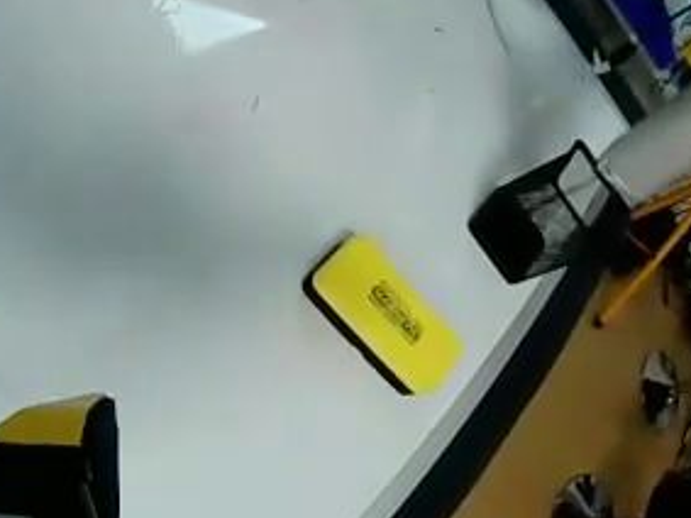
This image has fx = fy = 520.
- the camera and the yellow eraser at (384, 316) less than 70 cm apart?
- yes
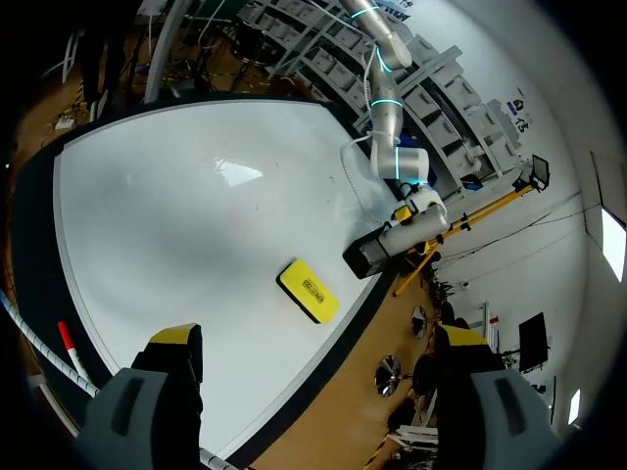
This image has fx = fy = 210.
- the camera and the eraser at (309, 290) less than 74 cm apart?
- yes
